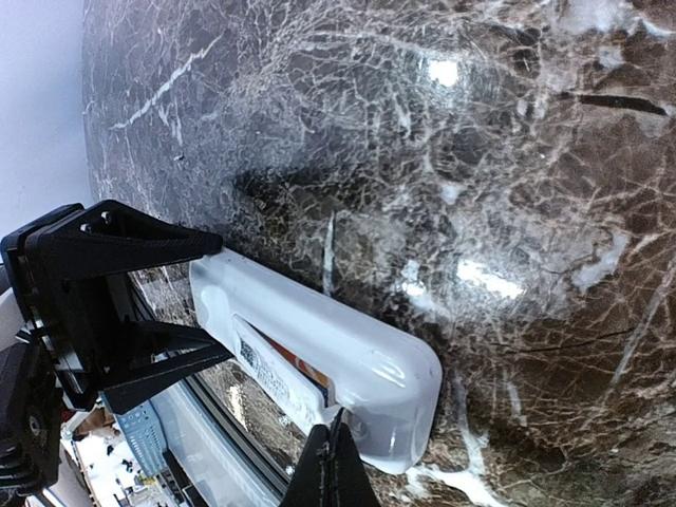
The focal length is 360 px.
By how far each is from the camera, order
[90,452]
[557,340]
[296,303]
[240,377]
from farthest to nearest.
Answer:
[90,452] → [240,377] → [296,303] → [557,340]

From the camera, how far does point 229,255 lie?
15.2cm

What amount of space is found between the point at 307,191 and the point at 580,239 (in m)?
0.082

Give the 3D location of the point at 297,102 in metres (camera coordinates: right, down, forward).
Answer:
(-0.010, -0.049, 0.109)

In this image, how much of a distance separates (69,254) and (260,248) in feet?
0.270

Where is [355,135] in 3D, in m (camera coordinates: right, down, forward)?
(0.008, -0.033, 0.096)

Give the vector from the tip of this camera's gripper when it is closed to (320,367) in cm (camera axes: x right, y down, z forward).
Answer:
(-0.3, -1.9, 0.8)

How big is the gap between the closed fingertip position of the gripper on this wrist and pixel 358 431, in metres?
0.009

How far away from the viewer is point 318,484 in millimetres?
64

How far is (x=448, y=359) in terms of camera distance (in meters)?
0.092

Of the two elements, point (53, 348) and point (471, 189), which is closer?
point (471, 189)

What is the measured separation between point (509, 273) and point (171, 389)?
420 mm

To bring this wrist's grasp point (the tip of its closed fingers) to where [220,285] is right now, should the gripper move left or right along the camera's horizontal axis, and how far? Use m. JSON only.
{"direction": "left", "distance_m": 0.045}

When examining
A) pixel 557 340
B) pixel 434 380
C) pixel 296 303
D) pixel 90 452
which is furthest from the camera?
pixel 90 452

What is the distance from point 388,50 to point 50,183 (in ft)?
2.249

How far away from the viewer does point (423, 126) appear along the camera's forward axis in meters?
0.080

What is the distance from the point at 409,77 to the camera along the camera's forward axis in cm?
7.9

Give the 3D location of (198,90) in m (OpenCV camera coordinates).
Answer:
(-0.063, -0.080, 0.156)

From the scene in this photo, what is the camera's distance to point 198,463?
44.8 cm

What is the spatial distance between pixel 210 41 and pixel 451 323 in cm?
15.1

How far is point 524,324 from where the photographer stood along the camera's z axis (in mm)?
74

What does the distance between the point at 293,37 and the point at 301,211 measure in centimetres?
5.9

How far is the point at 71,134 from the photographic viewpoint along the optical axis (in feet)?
1.667

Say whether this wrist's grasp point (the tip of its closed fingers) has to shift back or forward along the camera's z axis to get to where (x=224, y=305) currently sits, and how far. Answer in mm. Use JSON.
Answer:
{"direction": "forward", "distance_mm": 49}

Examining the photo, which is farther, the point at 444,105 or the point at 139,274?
the point at 139,274

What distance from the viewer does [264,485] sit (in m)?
0.248

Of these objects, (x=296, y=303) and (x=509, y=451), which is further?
(x=296, y=303)
